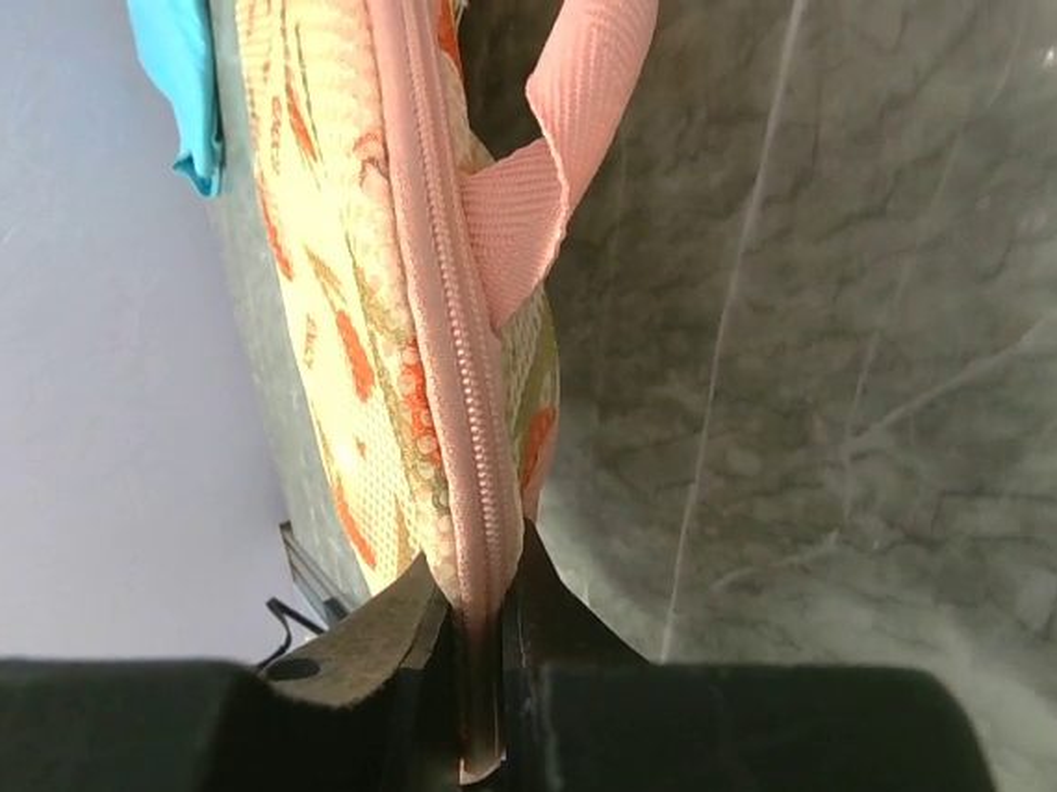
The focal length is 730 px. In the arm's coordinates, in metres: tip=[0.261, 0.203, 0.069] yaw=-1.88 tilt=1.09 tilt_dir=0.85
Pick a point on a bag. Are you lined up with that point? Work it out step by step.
Bag: at (416, 245)
Where the gripper would land if lowered vertically: (704, 460)
Gap right in the picture ≈ 0.008 m (as if seen from straight overhead; perspective puts the point's pixel left of the landing spot)
Gap up in the picture ≈ 0.061 m
Picture right, in the arm's axes = (cos(yaw), sin(yaw)) = (cos(-1.88), sin(-1.88)) = (-0.304, -0.953)
Picture up, in the arm's axes = (-sin(yaw), cos(yaw)) = (0.953, -0.304)
Move = gap right × picture right + gap up × picture up = 0.008 × (-0.304, -0.953) + 0.061 × (0.953, -0.304) = (0.056, -0.026) m
Goal = tip + move = (0.261, 0.203) + (0.056, -0.026) = (0.317, 0.177) m
Length of the move = √(0.056² + (-0.026)²) = 0.062 m
Lined up (within 0.02 m)? 0.062 ≥ 0.02, so no
